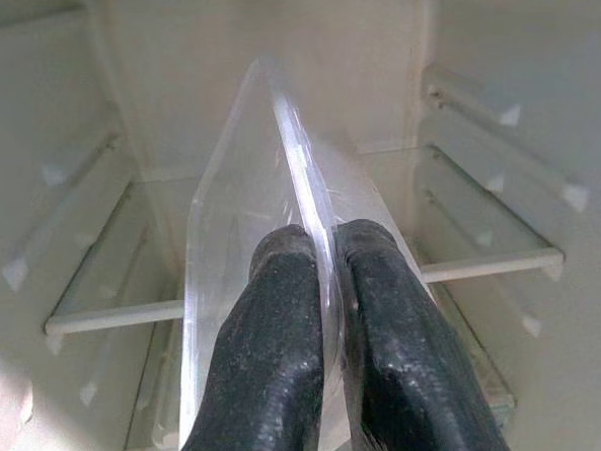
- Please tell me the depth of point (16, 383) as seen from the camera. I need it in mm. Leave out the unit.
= 251
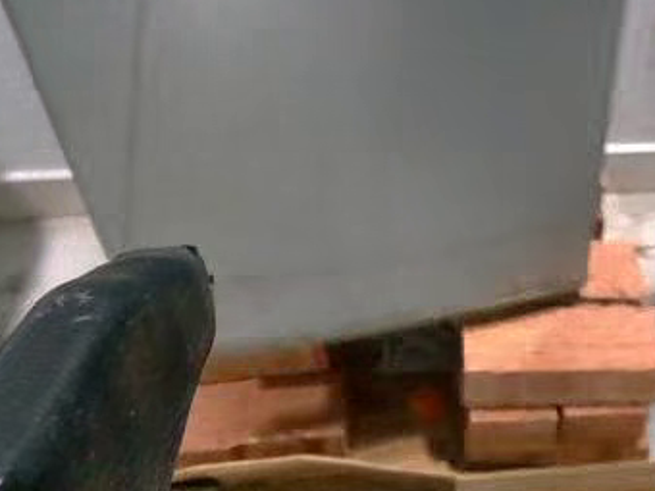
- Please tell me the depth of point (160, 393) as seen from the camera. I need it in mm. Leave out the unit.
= 86
